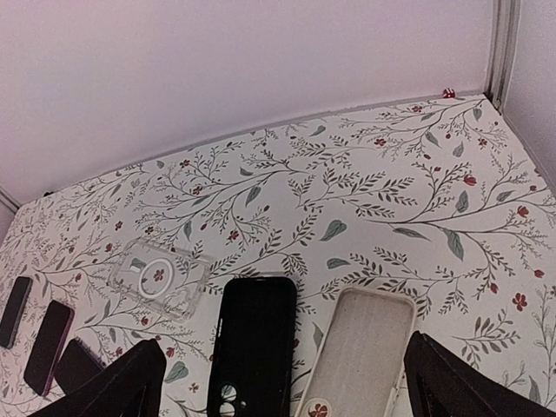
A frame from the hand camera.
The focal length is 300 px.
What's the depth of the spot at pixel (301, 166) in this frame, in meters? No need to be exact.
Around 0.38 meters
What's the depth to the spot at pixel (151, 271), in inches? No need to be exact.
Around 14 inches
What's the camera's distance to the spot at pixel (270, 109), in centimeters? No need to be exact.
Around 45 centimeters
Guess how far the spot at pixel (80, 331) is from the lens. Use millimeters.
Around 319 millimeters
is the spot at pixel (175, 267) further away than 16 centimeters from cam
Yes
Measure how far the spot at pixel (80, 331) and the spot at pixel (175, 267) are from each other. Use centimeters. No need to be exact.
Around 18 centimeters
